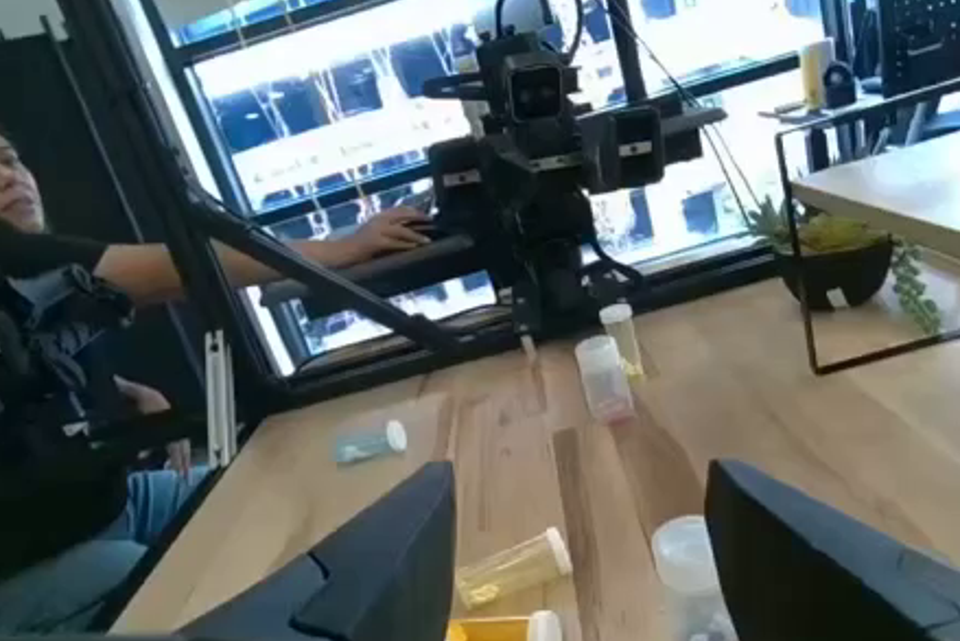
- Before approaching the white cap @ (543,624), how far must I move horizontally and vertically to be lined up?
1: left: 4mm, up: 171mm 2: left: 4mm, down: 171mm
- 2
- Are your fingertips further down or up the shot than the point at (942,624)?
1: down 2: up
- 2
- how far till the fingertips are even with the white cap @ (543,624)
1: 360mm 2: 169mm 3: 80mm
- 2
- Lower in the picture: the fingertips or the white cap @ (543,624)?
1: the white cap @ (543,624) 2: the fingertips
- 1
